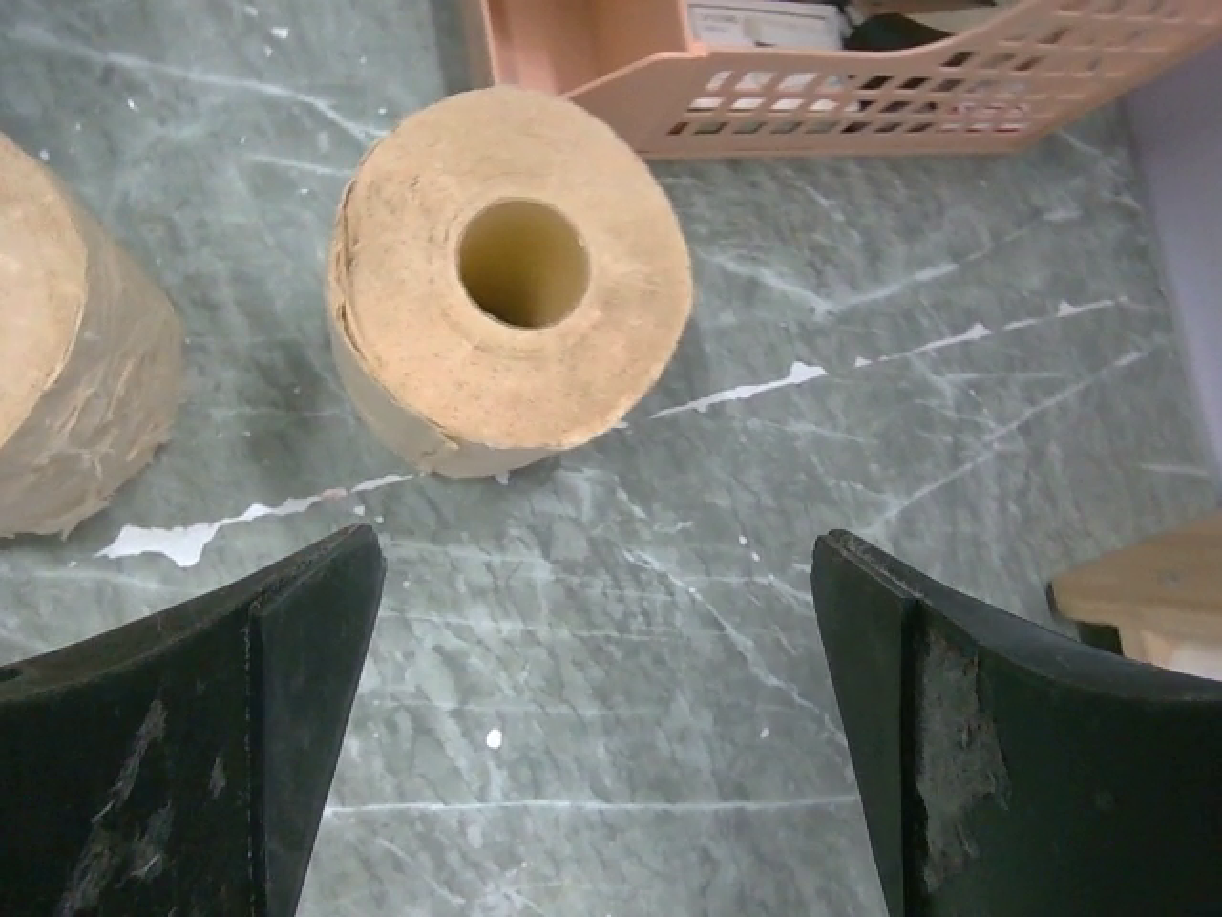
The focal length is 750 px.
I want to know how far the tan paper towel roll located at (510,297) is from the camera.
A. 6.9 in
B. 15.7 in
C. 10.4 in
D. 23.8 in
C

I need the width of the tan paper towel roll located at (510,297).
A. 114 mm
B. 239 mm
A

